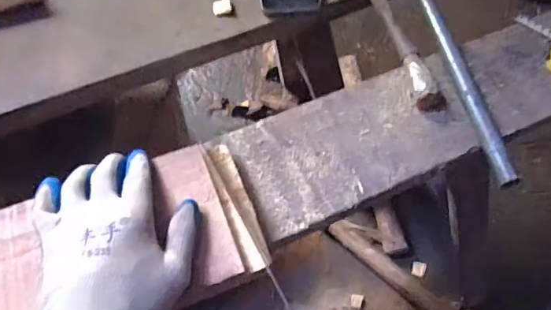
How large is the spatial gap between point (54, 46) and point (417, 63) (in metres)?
0.415

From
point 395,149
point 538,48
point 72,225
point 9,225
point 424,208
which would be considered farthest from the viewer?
point 424,208

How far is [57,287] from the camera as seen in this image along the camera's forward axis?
360 millimetres

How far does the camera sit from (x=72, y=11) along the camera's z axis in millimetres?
594

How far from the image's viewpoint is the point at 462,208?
85.4 cm

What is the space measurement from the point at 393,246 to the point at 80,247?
0.640m

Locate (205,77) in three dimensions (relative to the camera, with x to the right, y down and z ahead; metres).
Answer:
(-0.165, -0.187, 1.158)

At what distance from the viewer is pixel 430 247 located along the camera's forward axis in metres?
0.855

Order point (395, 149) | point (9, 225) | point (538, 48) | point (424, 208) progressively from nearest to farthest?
point (9, 225)
point (395, 149)
point (538, 48)
point (424, 208)

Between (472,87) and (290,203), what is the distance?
237 millimetres

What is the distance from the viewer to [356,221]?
35.30 inches

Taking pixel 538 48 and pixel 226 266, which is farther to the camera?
pixel 538 48

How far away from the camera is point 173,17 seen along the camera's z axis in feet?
1.882

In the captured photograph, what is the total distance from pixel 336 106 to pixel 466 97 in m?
0.140

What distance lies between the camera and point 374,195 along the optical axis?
445 millimetres

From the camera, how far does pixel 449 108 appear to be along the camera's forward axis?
490 mm

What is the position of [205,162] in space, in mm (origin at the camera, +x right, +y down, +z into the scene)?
(-63, 8, 440)

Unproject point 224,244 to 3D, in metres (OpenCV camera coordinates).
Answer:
(-0.042, 0.076, 0.397)

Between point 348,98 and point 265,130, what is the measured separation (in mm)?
100

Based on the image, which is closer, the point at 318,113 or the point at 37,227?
the point at 37,227

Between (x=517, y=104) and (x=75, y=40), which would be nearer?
(x=517, y=104)

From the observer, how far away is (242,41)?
57.1 cm

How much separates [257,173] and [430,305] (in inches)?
21.22
